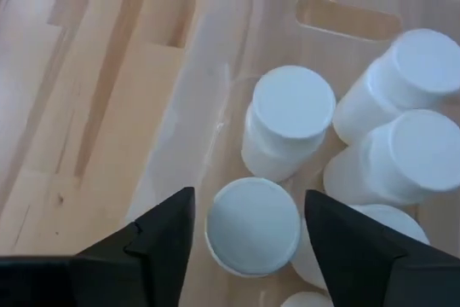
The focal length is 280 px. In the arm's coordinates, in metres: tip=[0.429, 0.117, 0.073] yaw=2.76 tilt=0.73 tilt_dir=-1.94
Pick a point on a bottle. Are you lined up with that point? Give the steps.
Bottle: at (410, 80)
Where the gripper would land if it went straight down: (254, 204)
Error right in the picture ≈ 0.071 m
Error up in the picture ≈ 0.053 m
Picture right, in the arm's axes = (cos(yaw), sin(yaw)) = (cos(2.76), sin(2.76)) = (-0.928, 0.372)
Picture up, in the arm's axes = (-sin(yaw), cos(yaw)) = (-0.372, -0.928)
Move = error right * picture right + error up * picture up = 0.071 * (-0.928, 0.372) + 0.053 * (-0.372, -0.928) = (-0.086, -0.023) m
Target = tip + move = (0.429, 0.117) + (-0.086, -0.023) = (0.343, 0.094) m
Length of the move = sqrt((-0.086)^2 + (-0.023)^2) = 0.089 m
Lined up (within 0.02 m)? 0.089 >= 0.02, so no
